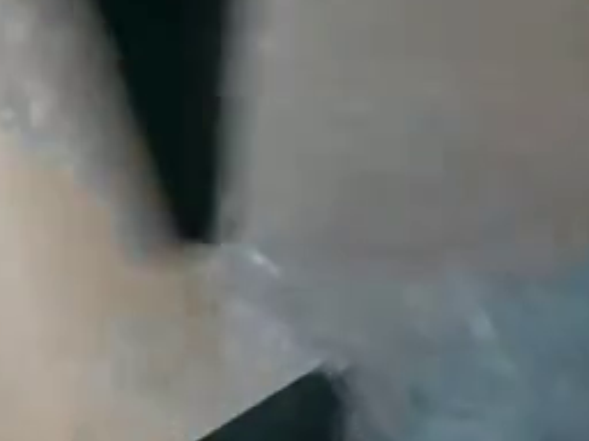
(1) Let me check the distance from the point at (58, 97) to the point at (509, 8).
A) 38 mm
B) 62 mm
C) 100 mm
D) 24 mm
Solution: C)
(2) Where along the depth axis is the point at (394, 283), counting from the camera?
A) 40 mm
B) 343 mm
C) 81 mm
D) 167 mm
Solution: D)
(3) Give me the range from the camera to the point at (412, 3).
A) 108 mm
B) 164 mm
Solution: B)
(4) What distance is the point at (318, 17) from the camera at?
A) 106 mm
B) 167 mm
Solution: B)
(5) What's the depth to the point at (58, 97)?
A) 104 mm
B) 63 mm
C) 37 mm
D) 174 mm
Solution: D)
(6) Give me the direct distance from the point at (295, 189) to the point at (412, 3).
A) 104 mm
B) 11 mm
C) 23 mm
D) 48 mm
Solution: D)
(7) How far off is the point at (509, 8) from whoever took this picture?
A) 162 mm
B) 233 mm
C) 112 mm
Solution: A)
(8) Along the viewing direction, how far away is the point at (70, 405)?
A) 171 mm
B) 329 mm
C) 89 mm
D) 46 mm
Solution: A)
